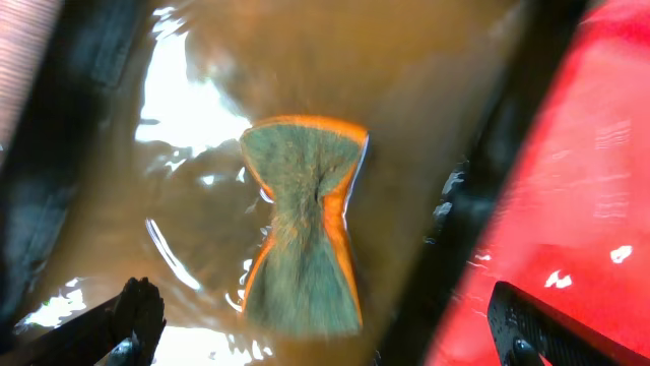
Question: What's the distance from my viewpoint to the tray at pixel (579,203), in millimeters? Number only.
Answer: 165

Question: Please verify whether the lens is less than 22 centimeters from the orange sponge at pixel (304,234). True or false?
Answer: true

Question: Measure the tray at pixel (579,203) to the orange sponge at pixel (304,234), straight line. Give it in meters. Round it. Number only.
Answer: 0.14

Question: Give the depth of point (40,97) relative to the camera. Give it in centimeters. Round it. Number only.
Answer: 15

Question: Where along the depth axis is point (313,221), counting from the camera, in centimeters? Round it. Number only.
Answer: 13

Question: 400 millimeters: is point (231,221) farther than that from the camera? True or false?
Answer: false

